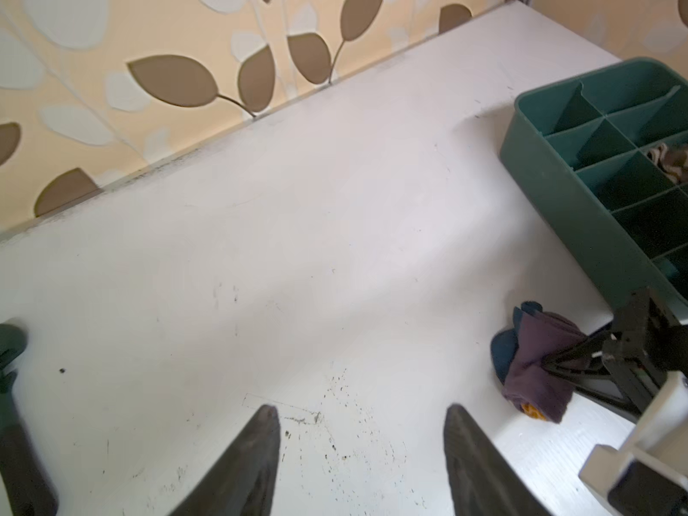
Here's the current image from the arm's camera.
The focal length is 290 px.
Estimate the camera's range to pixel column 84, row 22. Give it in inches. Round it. 14 in
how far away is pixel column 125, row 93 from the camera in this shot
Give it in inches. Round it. 17 in
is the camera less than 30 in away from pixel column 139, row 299 yes
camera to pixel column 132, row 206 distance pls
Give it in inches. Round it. 18 in
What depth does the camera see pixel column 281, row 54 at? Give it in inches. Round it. 19 in
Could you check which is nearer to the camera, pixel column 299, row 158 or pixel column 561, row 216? pixel column 561, row 216
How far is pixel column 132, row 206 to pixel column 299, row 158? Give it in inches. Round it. 10 in
